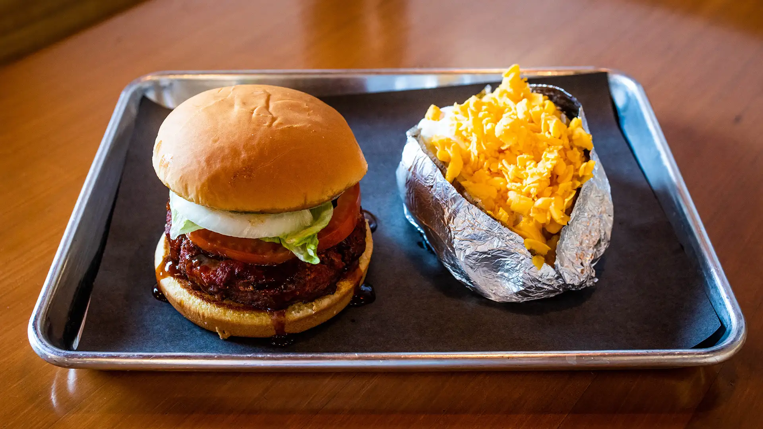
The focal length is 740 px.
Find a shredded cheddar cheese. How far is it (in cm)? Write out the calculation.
Pixel: (516, 160)
Endpoints: (472, 96), (562, 226)
Size in the image = √((562 - 472)² + (226 - 96)²) = 158 px
Actual size ≈ 8.0 cm
Depth = focal length · actual size / size in the image = 740 · 8.0 / 158 = 37.5 cm
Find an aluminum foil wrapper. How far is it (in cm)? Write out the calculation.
Pixel: (496, 242)
Endpoints: (404, 204), (606, 248)
Size in the image = √((606 - 404)² + (248 - 204)²) = 207 px
Actual size ≈ 10.4 cm
Depth = focal length · actual size / size in the image = 740 · 10.4 / 207 = 37.2 cm
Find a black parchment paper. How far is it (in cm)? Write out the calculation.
Pixel: (407, 270)
Endpoints: (105, 256), (696, 270)
Size in the image = √((696 - 105)² + (270 - 256)²) = 591 px
Actual size ≈ 30.8 cm
Depth = focal length · actual size / size in the image = 740 · 30.8 / 591 = 38.6 cm
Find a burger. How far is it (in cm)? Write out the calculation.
Pixel: (260, 211)
Endpoints: (248, 85), (269, 334)
Size in the image = √((269 - 248)² + (334 - 85)²) = 250 px
Actual size ≈ 11.8 cm
Depth = focal length · actual size / size in the image = 740 · 11.8 / 250 = 34.9 cm
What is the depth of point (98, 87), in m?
0.489
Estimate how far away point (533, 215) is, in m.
0.356
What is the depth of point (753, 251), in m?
0.405
